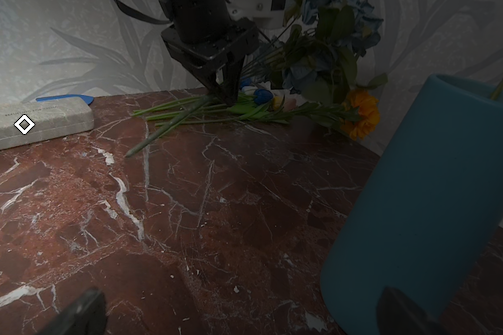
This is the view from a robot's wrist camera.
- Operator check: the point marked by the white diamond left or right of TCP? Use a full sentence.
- Relative to the gripper, the point marked by the white diamond is on the left.
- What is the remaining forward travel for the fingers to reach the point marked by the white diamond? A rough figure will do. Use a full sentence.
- Only counting the approach direction, the point marked by the white diamond is forward of the fingertip plane by 32 cm.
